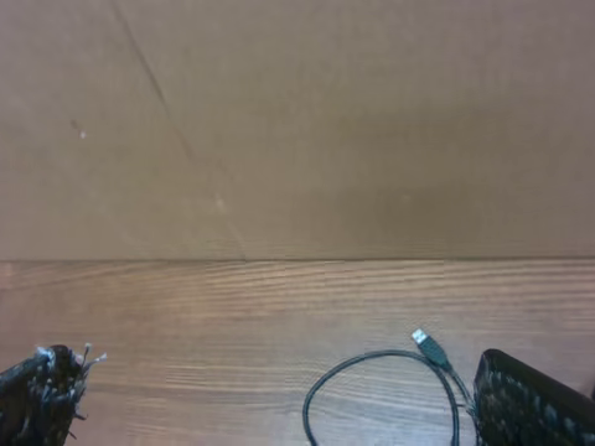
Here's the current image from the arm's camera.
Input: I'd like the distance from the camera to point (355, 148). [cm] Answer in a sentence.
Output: Point (355, 148) has a depth from the camera of 35.0 cm.
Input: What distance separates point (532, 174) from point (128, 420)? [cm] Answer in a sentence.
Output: The Euclidean distance from point (532, 174) to point (128, 420) measures 47.0 cm.
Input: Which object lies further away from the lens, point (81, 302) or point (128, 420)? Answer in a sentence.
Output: Comparing how far point (81, 302) and point (128, 420) are from the camera, the farther is point (81, 302).
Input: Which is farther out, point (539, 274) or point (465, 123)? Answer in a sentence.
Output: Between point (465, 123) and point (539, 274), the one that lies farther from the camera is point (539, 274).
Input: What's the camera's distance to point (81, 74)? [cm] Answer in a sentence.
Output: The estimated depth of point (81, 74) from the camera is 31.6 cm.
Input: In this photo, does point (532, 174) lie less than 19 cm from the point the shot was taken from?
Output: no
